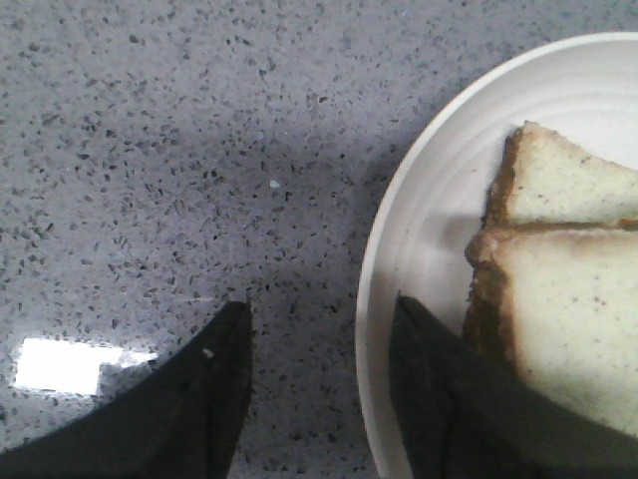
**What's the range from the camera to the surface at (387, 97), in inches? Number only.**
7.0

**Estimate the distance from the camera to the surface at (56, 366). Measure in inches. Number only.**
5.9

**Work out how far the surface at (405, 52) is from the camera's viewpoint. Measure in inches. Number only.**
7.1

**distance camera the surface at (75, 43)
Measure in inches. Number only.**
6.5

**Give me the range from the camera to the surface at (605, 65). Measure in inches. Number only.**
6.6

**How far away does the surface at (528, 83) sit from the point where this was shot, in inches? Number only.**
6.4

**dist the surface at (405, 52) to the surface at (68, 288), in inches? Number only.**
5.5

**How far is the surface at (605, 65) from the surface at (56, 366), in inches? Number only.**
7.9

